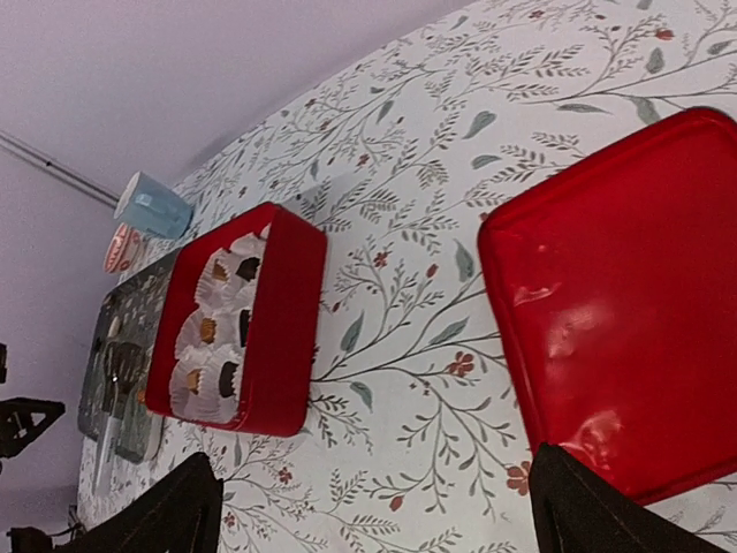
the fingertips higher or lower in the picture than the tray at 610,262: lower
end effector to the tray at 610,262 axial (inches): 4.3
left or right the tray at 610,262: right
